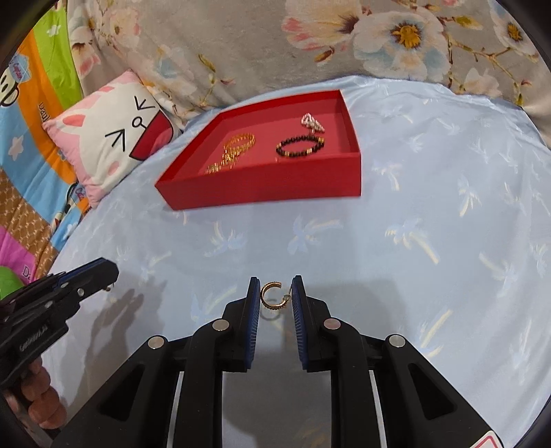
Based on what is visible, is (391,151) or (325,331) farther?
(391,151)

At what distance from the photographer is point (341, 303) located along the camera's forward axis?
0.14 metres

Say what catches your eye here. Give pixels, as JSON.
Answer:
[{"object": "colourful quilt", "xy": [31, 145]}]

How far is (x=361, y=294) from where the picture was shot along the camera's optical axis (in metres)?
0.14

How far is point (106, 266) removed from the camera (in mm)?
119

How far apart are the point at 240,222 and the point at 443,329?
207 mm

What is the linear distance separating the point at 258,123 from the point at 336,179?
0.911 feet

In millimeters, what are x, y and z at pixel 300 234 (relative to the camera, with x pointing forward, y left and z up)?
(189, -21, -2)

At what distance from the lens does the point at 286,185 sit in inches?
8.06

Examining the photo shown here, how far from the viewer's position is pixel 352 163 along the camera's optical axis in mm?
171

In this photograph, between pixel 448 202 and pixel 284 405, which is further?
pixel 448 202

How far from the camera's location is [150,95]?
0.50 metres

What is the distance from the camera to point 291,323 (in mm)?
139

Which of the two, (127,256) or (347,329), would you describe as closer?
(347,329)

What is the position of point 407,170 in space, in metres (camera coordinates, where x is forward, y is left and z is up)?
(0.206, -0.151, 0.071)

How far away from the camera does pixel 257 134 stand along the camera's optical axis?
1.177 feet

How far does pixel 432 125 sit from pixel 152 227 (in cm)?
44.7

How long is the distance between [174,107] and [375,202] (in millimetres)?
669
